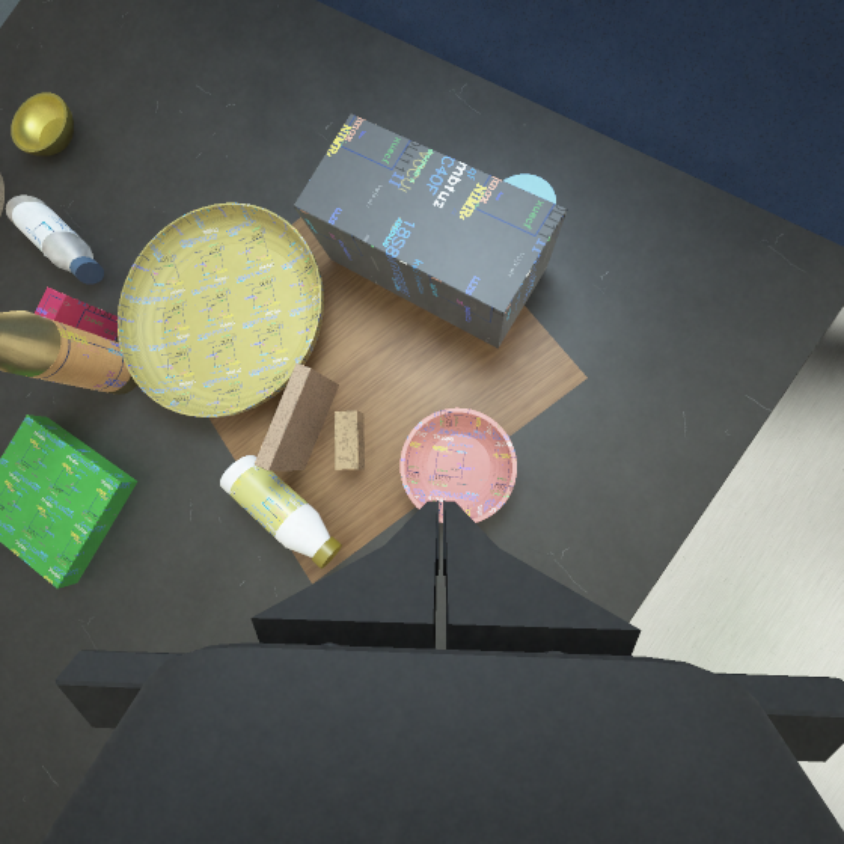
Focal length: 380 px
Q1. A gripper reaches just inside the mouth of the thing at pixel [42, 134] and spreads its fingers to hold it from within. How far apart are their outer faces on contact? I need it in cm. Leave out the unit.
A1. 8.0

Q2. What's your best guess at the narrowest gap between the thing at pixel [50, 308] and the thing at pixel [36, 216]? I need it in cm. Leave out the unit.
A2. 3.5

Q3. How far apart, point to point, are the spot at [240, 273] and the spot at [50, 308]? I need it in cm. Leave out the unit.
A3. 19.9

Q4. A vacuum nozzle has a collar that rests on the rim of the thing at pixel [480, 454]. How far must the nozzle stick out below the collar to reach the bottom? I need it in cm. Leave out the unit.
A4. 2.9

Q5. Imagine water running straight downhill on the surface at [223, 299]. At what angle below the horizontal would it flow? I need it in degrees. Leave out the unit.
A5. 0

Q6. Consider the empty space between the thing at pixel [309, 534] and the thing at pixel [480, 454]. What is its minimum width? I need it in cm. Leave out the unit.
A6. 8.8

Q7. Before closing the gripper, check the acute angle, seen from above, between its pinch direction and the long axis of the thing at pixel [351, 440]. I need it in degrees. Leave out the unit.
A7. 88

